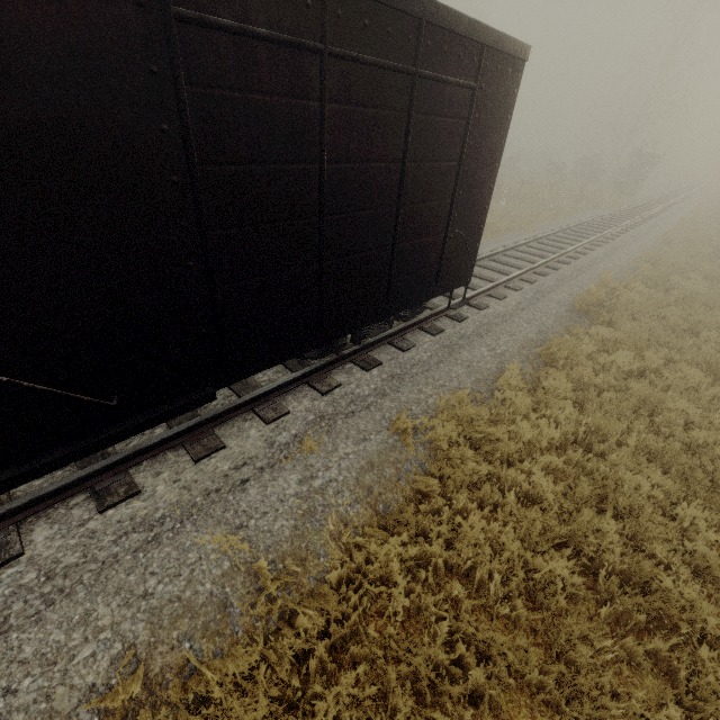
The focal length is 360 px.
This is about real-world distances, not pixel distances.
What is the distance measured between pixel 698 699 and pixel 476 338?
600cm

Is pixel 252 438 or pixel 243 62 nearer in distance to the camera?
pixel 243 62

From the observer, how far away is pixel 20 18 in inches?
75.8

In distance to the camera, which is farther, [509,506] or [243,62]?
[509,506]

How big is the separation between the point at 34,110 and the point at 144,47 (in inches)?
31.5

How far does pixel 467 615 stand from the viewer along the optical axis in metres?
3.49

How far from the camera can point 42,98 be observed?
6.89 feet

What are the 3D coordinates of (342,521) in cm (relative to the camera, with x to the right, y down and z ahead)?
(-21, 194, 433)

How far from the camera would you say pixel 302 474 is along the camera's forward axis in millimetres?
4668

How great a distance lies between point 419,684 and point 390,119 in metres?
5.60

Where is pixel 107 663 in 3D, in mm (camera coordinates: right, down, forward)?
(-2095, 2515, 2986)

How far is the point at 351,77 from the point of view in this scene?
348cm

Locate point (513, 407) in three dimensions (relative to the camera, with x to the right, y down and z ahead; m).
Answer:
(2.56, 0.80, 6.00)

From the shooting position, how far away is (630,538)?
15.1 feet

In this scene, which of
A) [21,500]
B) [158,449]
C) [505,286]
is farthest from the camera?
[505,286]

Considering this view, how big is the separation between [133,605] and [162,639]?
16.5 inches

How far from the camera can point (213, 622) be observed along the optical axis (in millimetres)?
3361

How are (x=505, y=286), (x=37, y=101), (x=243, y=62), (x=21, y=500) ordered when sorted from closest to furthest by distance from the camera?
(x=37, y=101) < (x=243, y=62) < (x=21, y=500) < (x=505, y=286)

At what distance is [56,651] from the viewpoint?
299 centimetres

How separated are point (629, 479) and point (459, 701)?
12.4ft

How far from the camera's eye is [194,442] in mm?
4703

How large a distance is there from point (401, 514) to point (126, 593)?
9.50ft

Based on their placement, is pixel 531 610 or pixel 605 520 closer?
pixel 531 610
